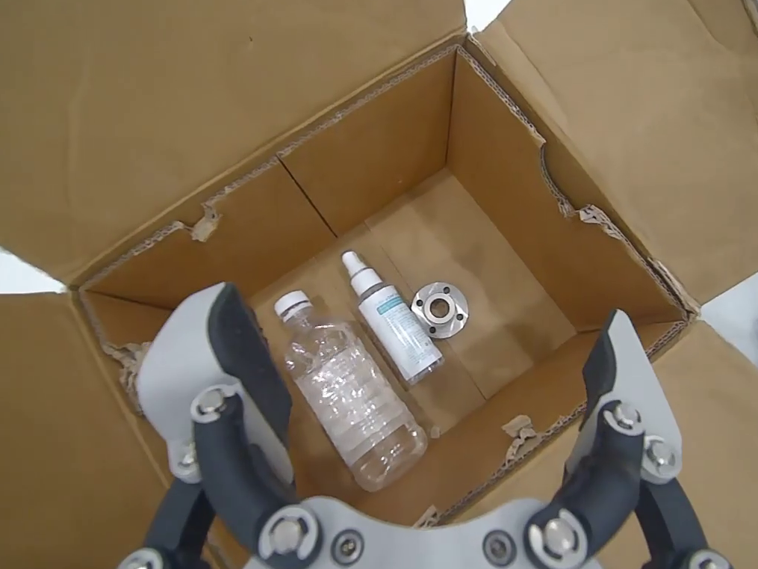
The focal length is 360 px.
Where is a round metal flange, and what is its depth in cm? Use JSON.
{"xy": [438, 304], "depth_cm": 35.9}
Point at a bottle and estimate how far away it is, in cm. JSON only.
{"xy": [369, 425], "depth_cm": 30.1}
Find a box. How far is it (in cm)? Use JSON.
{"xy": [203, 93], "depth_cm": 19.0}
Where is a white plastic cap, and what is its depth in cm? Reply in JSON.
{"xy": [366, 277], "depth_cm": 33.8}
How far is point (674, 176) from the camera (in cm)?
20.9
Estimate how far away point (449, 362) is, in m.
0.354
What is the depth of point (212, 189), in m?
0.222
